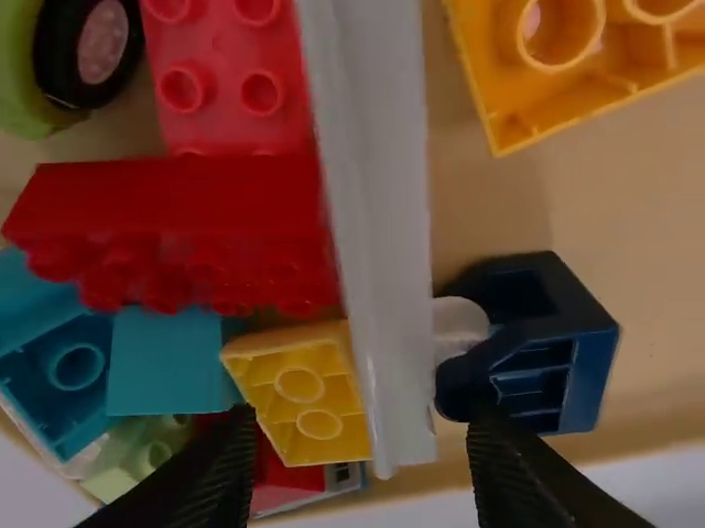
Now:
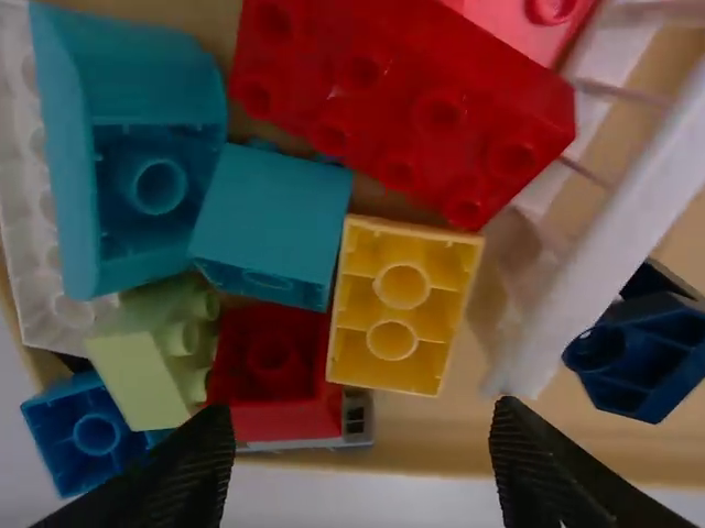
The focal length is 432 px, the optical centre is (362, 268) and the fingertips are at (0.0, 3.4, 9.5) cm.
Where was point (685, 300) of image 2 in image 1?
[538, 323]
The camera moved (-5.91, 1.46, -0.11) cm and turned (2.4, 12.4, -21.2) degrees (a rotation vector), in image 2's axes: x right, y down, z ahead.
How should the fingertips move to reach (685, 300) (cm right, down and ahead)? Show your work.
Match in image 1: (538, 323)
Lens distortion: small
Corrected for the turn = (538, 323) rotated by (-2.4, -12.4, 21.2) degrees = (407, 378)
Parallax in x = 407 − 685 = -278 px
Pixels from centre = 407 − 362 = 45 px
Depth = (focal length × move right − pixels from centre × move ahead) ÷ parallax = (432 × (-5.91) − 45 × (-0.11)) ÷ (-278) = (-2553.12 − (-4.95)) ÷ (-278) = -2548.17 ÷ (-278) = 9.2 cm
Right of the camera = (x − centre x) × depth ÷ focal length = (685 − 362) × 9.2 ÷ 432 = 6.9 cm
Down from the camera = (y − centre y) × depth ÷ focal length = (300 − 268) × 9.2 ÷ 432 = 0.7 cm
Offset = (right, down, depth) − fingertips = (6.9, 0.7, 9.2) − (0.0, 3.4, 9.5) = (6.9, -2.7, -0.3) cm
Between the fingers? no
